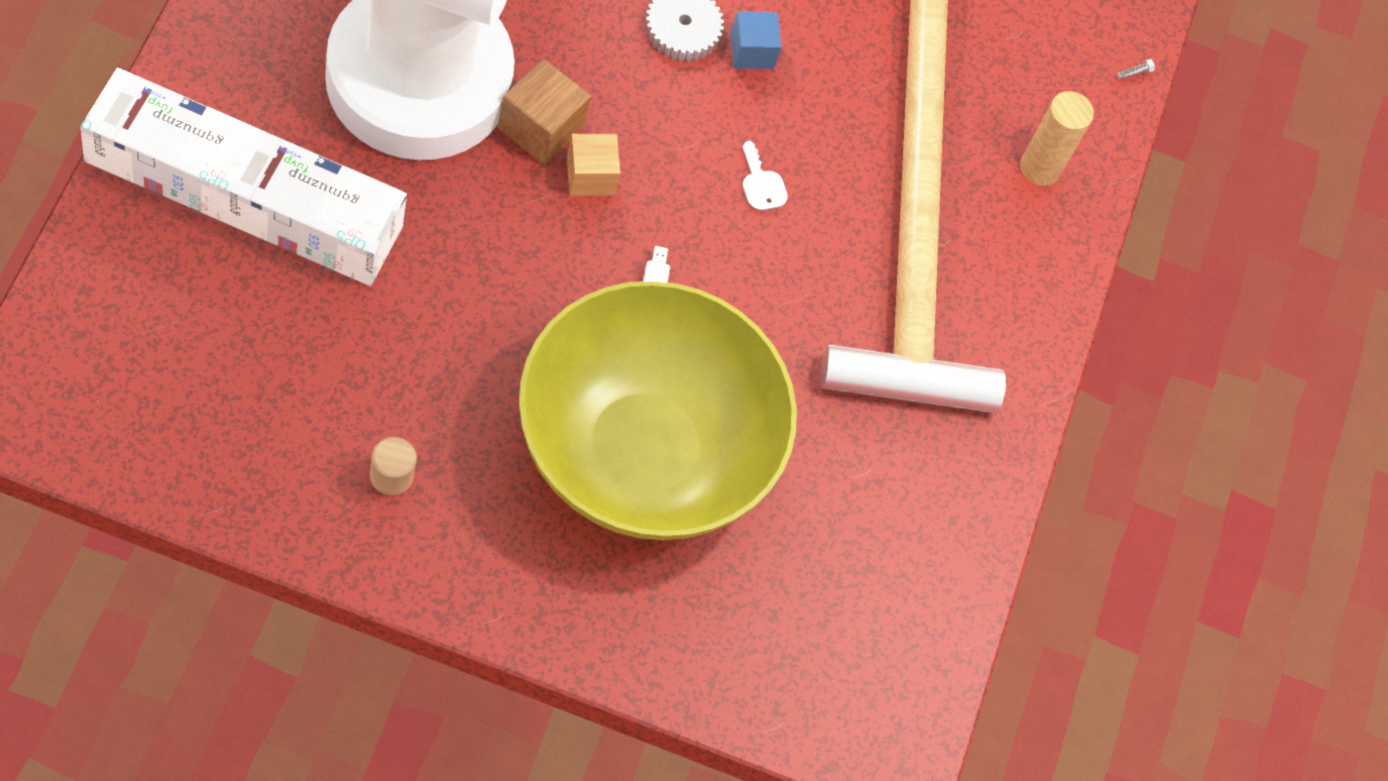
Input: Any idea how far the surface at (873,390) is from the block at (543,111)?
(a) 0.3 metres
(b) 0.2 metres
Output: a
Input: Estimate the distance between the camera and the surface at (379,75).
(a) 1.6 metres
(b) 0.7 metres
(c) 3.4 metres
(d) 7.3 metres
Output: a
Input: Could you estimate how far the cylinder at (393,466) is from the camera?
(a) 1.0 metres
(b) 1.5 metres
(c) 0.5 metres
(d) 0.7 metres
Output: b
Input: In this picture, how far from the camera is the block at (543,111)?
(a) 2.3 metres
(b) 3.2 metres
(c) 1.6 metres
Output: c
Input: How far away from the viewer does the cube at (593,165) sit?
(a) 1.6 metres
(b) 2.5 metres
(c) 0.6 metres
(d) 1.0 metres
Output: a
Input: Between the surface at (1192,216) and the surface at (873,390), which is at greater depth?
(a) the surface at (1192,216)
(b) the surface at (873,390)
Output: a
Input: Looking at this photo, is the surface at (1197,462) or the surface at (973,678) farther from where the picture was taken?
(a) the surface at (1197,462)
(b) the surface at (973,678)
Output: a
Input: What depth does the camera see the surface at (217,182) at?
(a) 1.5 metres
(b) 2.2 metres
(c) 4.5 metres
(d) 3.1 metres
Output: a
